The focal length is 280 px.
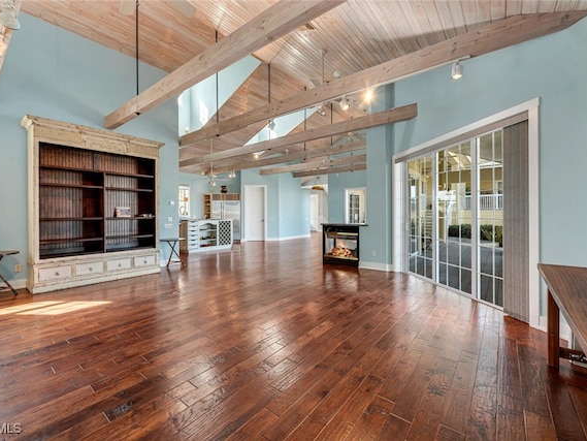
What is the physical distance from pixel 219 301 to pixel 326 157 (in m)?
7.30

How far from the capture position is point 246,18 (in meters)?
4.27

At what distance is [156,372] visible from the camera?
1.97m

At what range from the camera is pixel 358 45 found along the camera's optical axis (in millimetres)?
4170

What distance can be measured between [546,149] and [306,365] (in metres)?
2.96

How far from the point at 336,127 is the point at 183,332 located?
15.9 ft

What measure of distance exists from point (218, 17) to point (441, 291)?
17.8ft

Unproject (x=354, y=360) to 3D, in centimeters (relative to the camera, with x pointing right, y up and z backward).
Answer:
(47, -109, -219)

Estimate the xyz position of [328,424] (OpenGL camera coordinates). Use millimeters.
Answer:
(186, -1109, -1519)

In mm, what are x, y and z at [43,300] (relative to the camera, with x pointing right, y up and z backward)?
(-3346, -1064, -3559)

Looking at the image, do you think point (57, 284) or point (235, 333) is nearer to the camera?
point (235, 333)

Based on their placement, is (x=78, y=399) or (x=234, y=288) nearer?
(x=78, y=399)

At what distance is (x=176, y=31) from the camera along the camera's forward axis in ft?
15.7

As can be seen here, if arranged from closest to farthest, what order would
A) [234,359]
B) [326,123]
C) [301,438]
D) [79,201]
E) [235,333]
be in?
[301,438] < [234,359] < [235,333] < [79,201] < [326,123]

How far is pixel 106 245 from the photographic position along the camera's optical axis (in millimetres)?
4932

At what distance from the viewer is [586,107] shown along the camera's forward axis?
7.96 ft

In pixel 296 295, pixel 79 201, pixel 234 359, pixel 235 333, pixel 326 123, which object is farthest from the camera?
pixel 326 123

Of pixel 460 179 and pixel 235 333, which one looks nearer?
pixel 235 333

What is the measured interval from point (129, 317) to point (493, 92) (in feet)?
15.9

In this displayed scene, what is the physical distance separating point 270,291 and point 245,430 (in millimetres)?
2627

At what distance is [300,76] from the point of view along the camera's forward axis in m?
6.11

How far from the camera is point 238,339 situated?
2.52 m

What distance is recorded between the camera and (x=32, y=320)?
9.41 ft
